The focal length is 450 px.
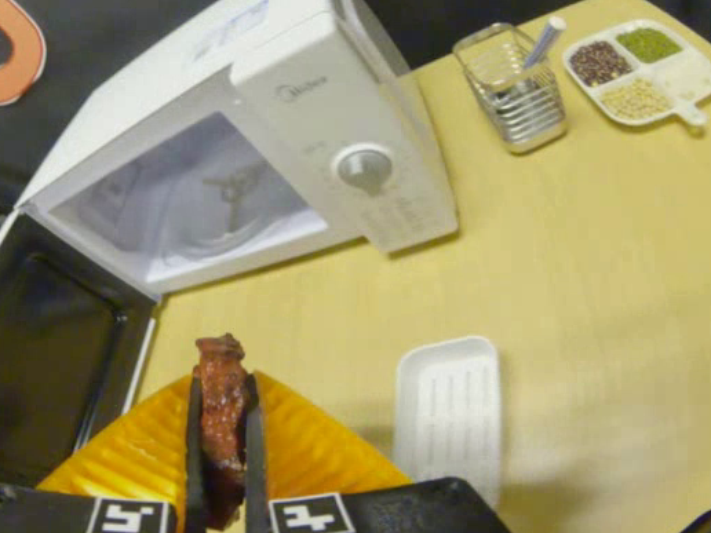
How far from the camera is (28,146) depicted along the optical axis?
0.720 m

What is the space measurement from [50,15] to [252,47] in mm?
585

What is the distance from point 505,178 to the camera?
43.1 centimetres

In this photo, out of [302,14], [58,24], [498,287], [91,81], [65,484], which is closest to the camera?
[65,484]

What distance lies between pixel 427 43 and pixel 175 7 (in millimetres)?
424

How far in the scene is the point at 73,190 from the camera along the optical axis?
1.231 ft

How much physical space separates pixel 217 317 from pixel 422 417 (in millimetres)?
298

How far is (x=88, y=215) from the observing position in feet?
1.437

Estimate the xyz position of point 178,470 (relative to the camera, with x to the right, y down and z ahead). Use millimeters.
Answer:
(-36, 55, 86)

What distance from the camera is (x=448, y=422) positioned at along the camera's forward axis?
0.316m

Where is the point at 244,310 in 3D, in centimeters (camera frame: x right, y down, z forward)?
(-12.7, 6.0, 50.1)

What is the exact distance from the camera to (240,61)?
0.873 ft

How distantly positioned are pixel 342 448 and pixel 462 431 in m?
0.237

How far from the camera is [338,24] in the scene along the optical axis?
0.241 m

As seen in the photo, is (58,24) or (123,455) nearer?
(123,455)

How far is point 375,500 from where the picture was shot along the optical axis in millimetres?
78

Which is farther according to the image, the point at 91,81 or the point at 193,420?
the point at 91,81
